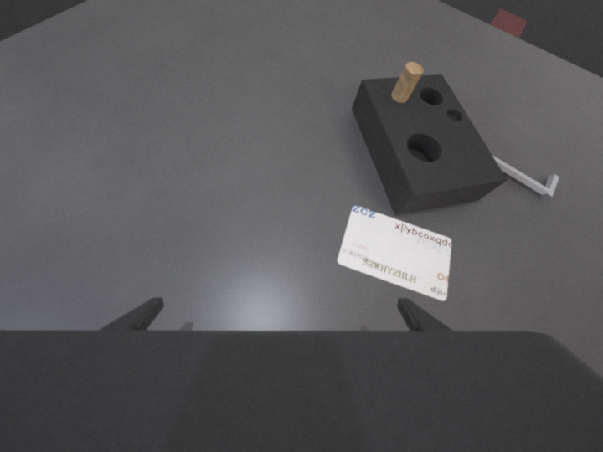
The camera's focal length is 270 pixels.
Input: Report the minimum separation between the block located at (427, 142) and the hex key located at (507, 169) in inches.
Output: 1
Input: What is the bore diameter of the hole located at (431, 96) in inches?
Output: 1
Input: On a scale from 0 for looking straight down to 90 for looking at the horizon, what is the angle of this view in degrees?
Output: 25
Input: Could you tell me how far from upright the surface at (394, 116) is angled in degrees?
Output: 90
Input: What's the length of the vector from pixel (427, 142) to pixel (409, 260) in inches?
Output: 4
